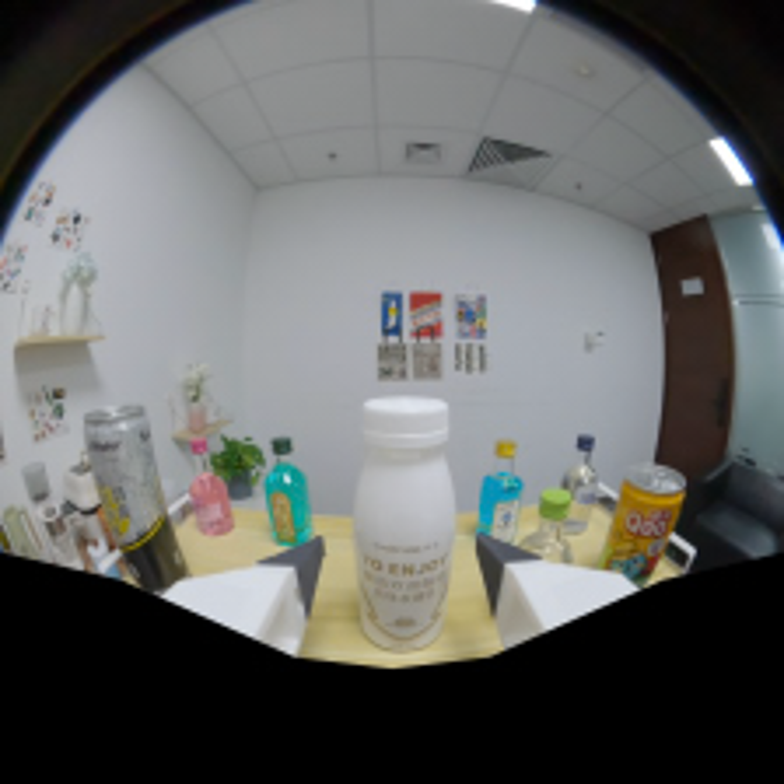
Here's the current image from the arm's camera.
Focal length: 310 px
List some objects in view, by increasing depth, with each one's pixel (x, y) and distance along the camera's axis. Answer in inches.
1. white plastic bottle: [404, 505]; 4.8 in
2. clear bottle green cap: [554, 505]; 5.3 in
3. blue bottle with yellow cap: [502, 491]; 9.3 in
4. green glass bottle: [288, 512]; 9.4 in
5. pink bottle: [211, 505]; 9.5 in
6. white vase: [197, 414]; 48.2 in
7. green potted plant: [239, 463]; 50.1 in

